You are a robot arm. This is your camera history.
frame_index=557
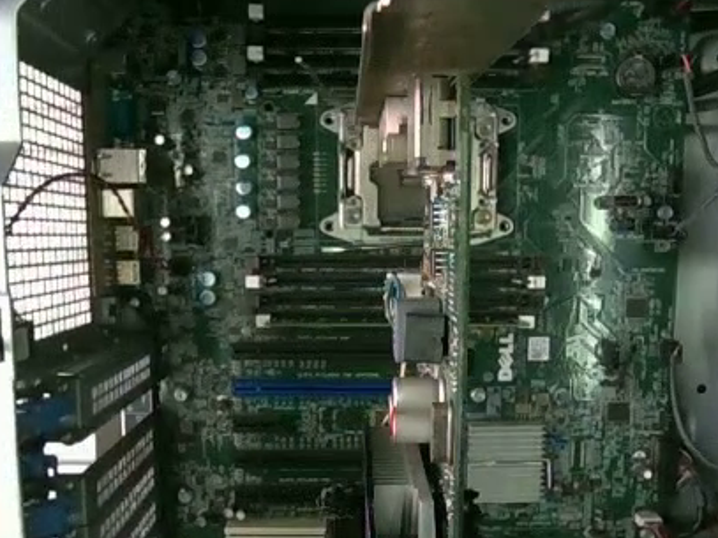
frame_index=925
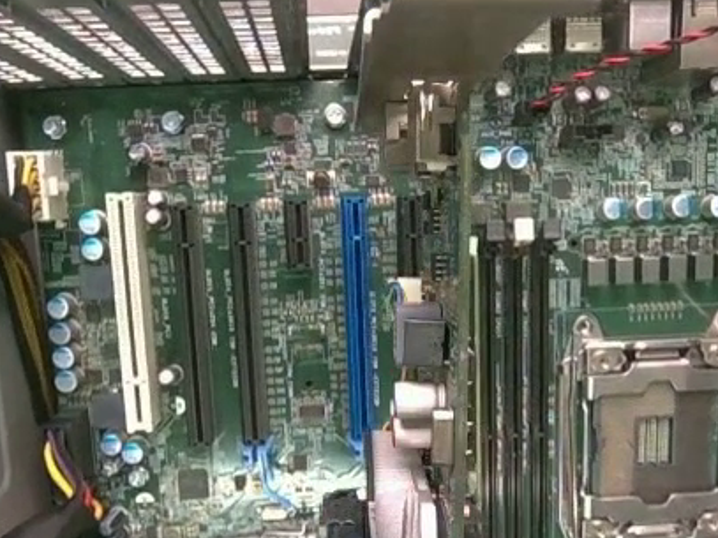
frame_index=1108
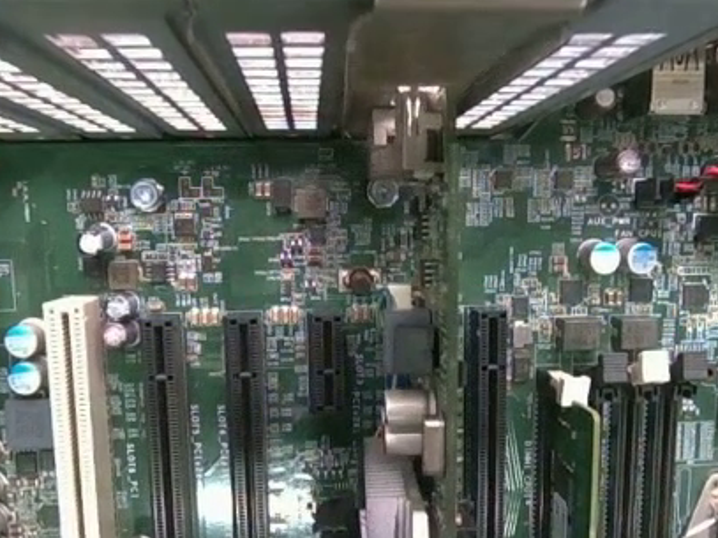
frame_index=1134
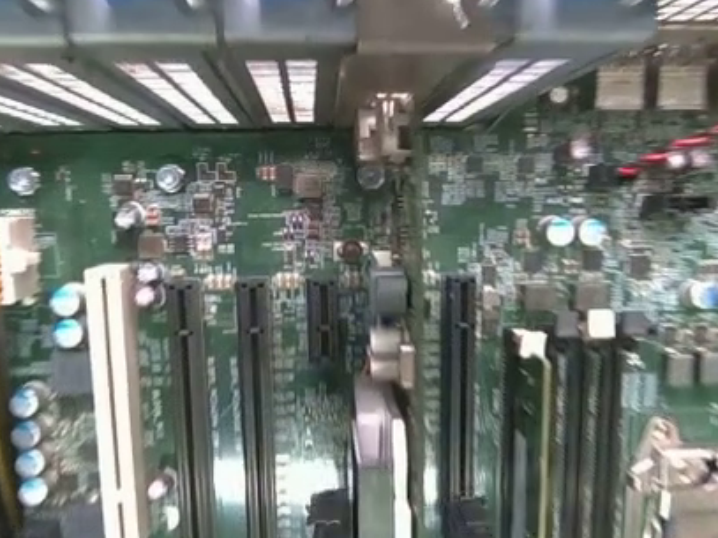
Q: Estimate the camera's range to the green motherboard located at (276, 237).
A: 20.7 centimeters.
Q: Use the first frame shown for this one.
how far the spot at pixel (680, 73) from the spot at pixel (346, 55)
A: 17.7 centimeters.
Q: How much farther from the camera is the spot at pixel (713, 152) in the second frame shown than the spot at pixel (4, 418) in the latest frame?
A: 6.6 centimeters.
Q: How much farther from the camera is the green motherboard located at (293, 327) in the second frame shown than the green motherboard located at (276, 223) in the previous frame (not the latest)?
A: 8.5 centimeters.
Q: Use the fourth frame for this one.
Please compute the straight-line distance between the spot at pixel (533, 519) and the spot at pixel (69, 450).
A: 14.4 centimeters.
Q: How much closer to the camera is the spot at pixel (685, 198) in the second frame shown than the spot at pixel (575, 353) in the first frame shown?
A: 12.3 centimeters.
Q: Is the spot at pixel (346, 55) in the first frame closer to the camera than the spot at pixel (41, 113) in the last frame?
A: No.
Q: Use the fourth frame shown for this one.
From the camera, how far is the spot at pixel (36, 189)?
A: 20.2 centimeters.
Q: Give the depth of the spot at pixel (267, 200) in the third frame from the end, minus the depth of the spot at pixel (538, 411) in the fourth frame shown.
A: 6.6 centimeters.
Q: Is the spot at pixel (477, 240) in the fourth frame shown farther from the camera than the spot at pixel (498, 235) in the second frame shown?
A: No.
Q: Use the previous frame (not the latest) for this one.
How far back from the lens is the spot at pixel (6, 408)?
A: 16.8 centimeters.
